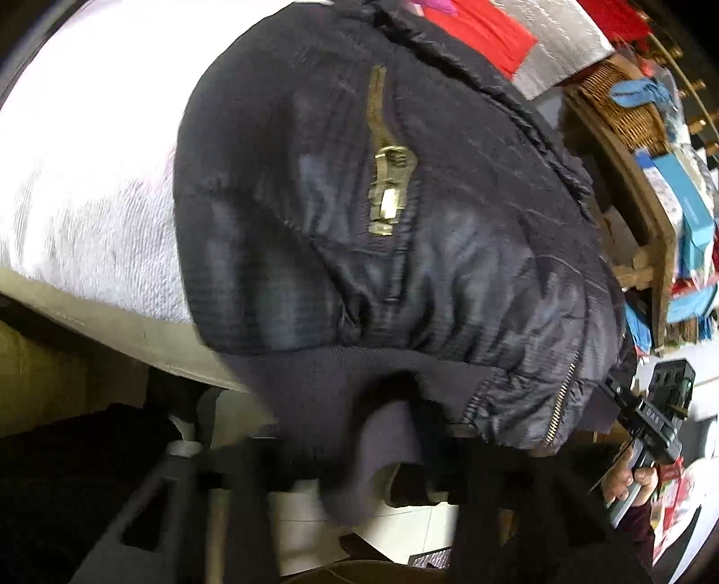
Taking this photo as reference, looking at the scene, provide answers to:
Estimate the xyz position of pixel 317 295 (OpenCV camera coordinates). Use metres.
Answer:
(-0.012, 0.001, 0.081)

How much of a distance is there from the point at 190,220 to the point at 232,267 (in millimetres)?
20

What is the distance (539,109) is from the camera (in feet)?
2.74

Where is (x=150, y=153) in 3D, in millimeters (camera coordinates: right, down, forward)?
(-84, -58, 77)

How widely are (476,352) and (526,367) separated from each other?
0.131 feet

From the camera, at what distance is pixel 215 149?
0.230 feet

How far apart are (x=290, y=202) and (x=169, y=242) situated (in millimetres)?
46

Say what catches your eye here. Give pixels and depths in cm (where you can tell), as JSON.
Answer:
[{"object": "brass pocket zipper", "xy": [386, 198]}, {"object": "wooden shelf", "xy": [648, 211]}, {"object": "white fleece blanket", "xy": [90, 149]}, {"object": "black quilted jacket", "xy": [427, 234], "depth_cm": 9.7}]

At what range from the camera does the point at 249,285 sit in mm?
72

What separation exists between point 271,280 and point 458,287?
0.07 meters

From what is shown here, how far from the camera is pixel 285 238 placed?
0.08 metres

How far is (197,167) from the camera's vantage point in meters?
0.07

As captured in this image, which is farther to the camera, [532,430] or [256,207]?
[532,430]

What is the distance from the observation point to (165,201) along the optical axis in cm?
7.9

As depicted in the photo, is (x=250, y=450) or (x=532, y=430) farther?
(x=532, y=430)

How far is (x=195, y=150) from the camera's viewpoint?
6.7 centimetres

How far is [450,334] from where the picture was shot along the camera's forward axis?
106mm

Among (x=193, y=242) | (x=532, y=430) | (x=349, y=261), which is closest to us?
(x=193, y=242)
